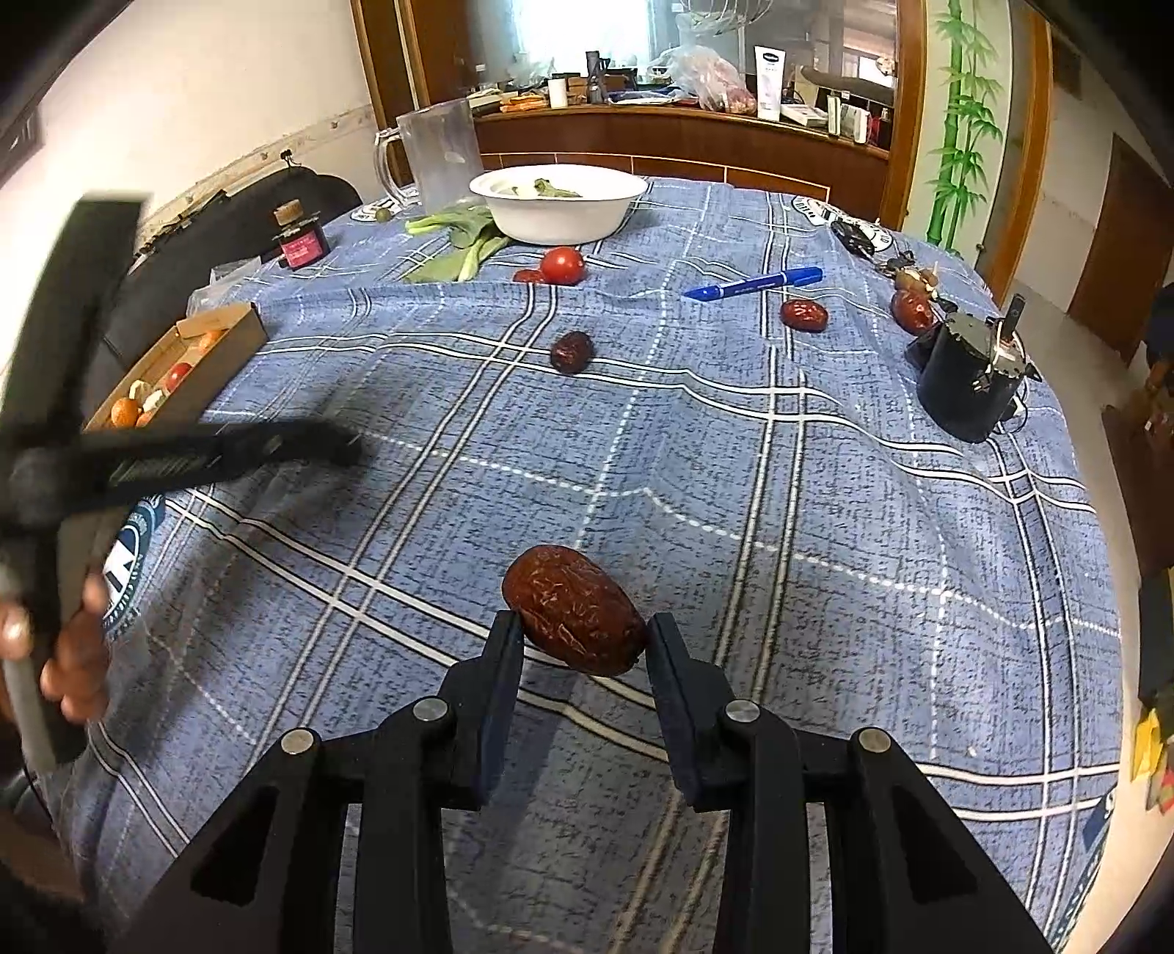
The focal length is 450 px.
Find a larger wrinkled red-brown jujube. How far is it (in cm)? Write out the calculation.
Position in the image: (573, 607)
Edges: (538, 648), (610, 576)
Apparent size = √((610 - 538)² + (648 - 576)²) = 102 px
True size ≈ 2.7 cm
Distance = focal length × true size / apparent size = 450 × 2.7 / 102 = 11.9 cm
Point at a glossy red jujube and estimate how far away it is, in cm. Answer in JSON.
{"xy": [806, 314], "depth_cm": 23.5}
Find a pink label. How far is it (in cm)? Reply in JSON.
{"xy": [298, 237], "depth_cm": 39.1}
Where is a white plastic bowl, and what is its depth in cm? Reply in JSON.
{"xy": [559, 205], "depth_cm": 28.4}
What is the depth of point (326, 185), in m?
0.98
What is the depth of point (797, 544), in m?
0.16
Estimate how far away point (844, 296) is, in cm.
26.6
